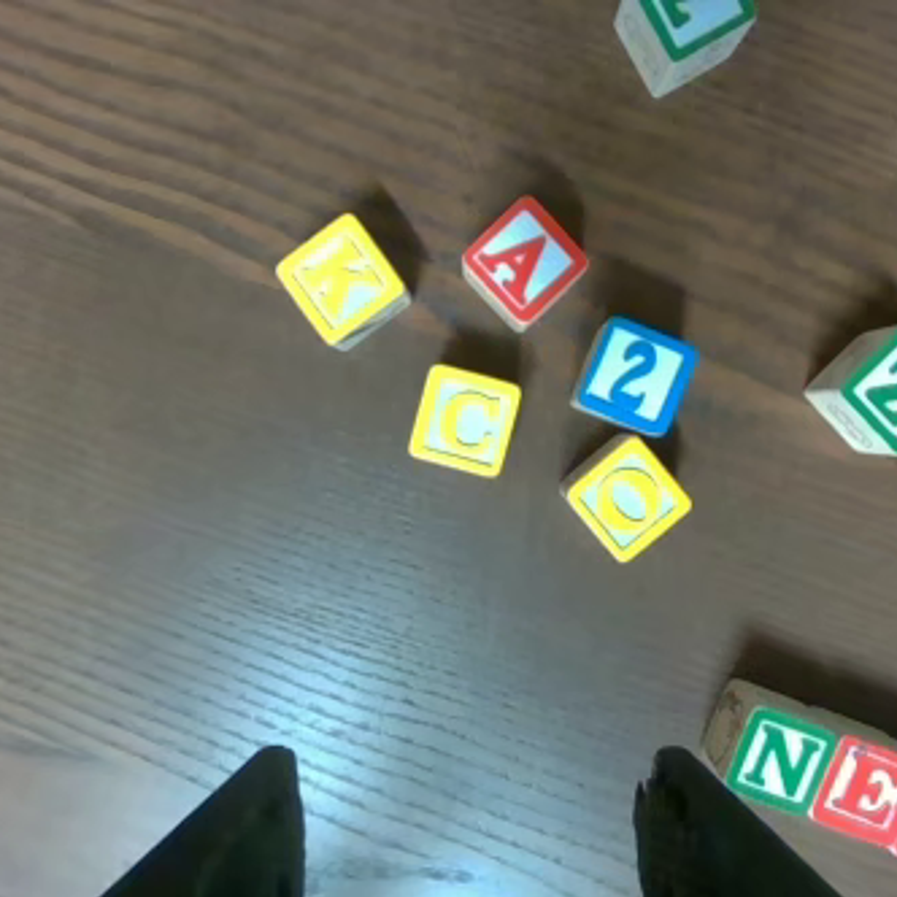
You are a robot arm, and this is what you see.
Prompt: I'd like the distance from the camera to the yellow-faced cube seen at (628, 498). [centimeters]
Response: 27.6 cm

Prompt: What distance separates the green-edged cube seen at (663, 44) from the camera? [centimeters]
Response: 26.4 cm

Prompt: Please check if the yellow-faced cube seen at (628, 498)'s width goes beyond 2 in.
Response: no

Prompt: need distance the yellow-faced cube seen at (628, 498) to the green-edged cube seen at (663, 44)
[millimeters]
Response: 138 mm

